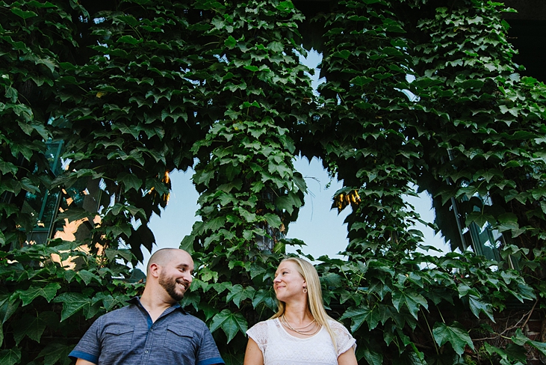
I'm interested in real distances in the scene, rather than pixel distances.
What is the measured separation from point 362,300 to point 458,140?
1.90m

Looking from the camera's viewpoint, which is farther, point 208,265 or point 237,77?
point 237,77

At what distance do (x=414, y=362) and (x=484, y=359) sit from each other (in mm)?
553

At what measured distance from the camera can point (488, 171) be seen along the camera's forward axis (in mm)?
3263

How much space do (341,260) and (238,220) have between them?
78 centimetres

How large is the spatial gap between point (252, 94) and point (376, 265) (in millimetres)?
1785

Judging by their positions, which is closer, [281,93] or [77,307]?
[77,307]

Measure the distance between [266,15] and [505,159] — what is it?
8.20ft

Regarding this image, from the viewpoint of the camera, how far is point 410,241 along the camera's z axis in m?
3.01

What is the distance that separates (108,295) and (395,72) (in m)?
3.03

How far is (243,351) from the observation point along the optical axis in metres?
2.15

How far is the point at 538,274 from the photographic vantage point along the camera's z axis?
2928 mm

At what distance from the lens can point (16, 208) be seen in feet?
8.96

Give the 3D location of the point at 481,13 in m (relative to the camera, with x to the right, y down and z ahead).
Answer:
(2.09, -1.65, 4.16)

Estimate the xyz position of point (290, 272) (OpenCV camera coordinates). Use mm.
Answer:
(95, 499, 2011)

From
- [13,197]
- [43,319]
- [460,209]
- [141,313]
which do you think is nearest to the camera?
[141,313]

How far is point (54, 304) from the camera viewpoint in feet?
7.48

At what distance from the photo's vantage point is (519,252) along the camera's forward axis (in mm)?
2952

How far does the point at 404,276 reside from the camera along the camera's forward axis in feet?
7.88

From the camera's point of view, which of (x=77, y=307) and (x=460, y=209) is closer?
(x=77, y=307)

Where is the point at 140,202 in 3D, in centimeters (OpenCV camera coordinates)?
(-112, 18, 314)

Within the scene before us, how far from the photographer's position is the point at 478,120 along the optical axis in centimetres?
350

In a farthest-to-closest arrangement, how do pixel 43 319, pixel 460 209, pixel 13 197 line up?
pixel 460 209 → pixel 13 197 → pixel 43 319
